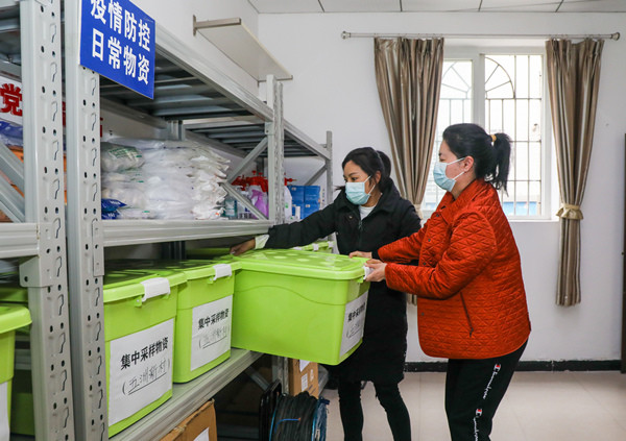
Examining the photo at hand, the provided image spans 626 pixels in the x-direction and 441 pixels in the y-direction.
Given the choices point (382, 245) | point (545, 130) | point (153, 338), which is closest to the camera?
point (153, 338)

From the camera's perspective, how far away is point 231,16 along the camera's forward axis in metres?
3.18

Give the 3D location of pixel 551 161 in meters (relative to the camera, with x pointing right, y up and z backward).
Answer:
(2.01, 0.50, -3.99)

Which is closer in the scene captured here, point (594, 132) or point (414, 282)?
point (414, 282)

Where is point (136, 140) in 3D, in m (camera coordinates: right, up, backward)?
(-0.58, 0.27, -1.57)

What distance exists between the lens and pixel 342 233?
2.21m

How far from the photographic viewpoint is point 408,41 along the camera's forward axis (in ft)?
12.3

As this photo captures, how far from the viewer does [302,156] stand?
11.9 feet

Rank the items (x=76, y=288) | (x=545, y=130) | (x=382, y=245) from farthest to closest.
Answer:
(x=545, y=130)
(x=382, y=245)
(x=76, y=288)

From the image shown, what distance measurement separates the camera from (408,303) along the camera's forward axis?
3703 millimetres

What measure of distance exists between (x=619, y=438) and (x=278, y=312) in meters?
2.27

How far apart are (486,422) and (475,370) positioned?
0.60ft

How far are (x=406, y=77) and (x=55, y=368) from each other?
11.3 feet

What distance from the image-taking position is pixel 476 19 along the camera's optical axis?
379 cm

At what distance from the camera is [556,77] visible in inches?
147

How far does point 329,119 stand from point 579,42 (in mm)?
2080

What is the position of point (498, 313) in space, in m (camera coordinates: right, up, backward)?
(0.63, -0.31, -1.60)

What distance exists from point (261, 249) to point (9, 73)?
40.0 inches

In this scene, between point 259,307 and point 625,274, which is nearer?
point 259,307

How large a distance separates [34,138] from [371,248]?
1560 mm

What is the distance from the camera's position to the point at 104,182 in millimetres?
1283

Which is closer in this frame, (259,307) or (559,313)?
(259,307)

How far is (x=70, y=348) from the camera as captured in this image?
2.84 feet
